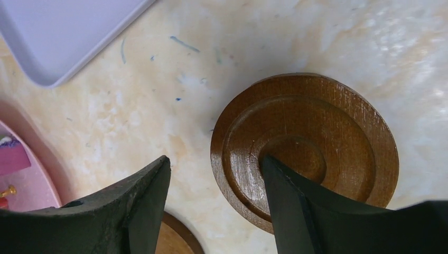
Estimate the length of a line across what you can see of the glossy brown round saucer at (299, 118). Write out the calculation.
True size ≈ 10.6 cm
Opposite edges: (212, 168), (388, 128)
Size in the image = √((388 − 212)² + (168 − 128)²) = 180 px
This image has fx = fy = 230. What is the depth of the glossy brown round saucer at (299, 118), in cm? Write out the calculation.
Depth = focal length × true size ÷ size in the image = 230 × 10.6 ÷ 180 = 13.5 cm
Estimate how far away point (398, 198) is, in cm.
13.1
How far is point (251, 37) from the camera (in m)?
0.136
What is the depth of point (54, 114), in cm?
23.1
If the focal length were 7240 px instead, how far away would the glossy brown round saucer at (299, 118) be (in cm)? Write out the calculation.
Depth = focal length × true size ÷ size in the image = 7240 × 10.6 ÷ 180 = 426.4 cm
